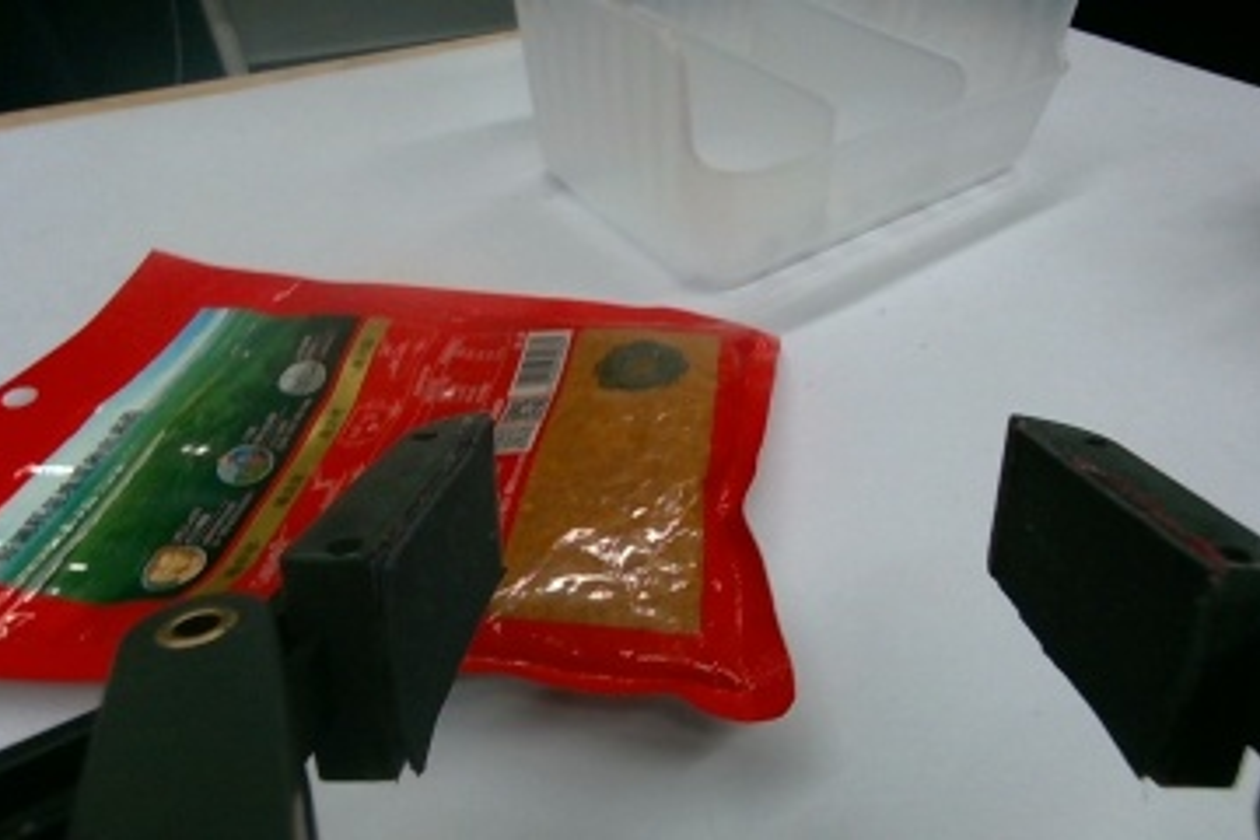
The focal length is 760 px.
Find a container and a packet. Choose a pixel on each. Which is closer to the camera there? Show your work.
Container: pixel (754, 124), depth ≈ 30.2 cm
Packet: pixel (159, 456), depth ≈ 21.1 cm
Depths: 21.1 < 30.2
Closer: packet
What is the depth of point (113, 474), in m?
0.205
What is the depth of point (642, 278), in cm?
29.6
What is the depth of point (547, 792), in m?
0.160
